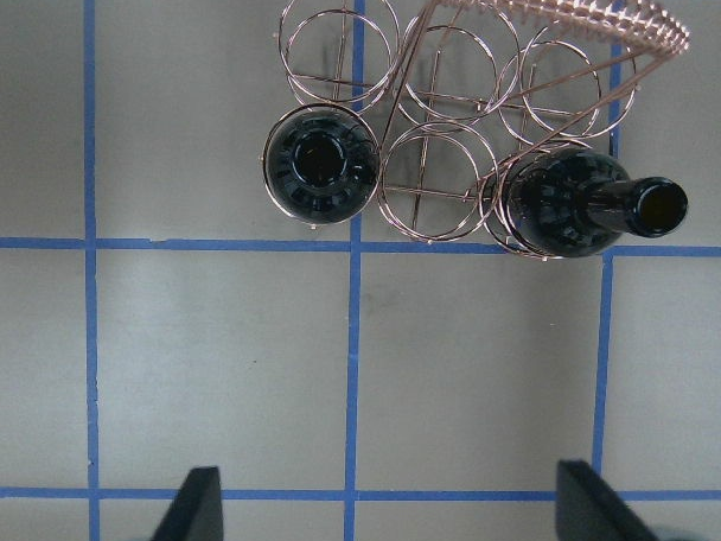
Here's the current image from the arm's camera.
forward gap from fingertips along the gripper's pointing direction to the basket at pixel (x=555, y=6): 3.7cm
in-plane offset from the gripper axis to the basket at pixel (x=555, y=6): right 5.9cm and up 14.6cm
